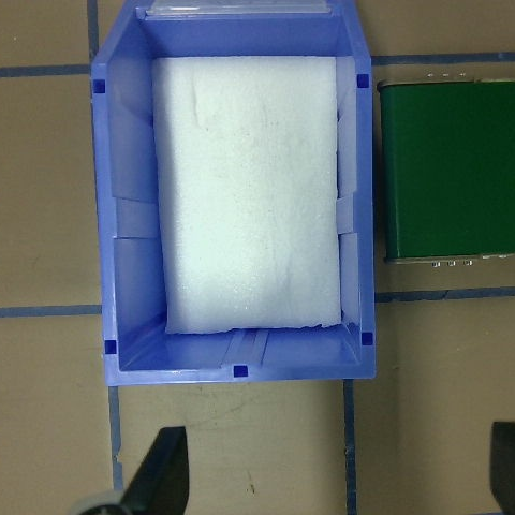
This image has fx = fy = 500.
In a straight line, how far is the white foam @ (x=245, y=126) from the fingertips? Use meters. A rough figure will do.
0.36m away.
How much approach distance remains between the fingertips and the blue bin @ (x=142, y=354)? Use meters. A rough figure will do.
It's 0.24m.
Lateral offset direction of the blue bin @ (x=142, y=354) relative to the TCP: left or right?
Looks like left.
